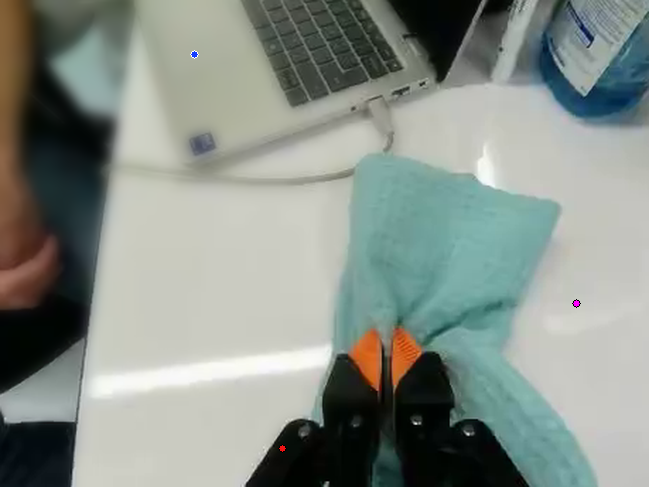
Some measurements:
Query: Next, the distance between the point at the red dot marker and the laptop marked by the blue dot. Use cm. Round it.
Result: ~34 centimetres
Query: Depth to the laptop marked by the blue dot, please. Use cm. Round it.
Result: ~34 centimetres
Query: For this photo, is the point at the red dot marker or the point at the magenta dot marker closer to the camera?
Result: the point at the red dot marker
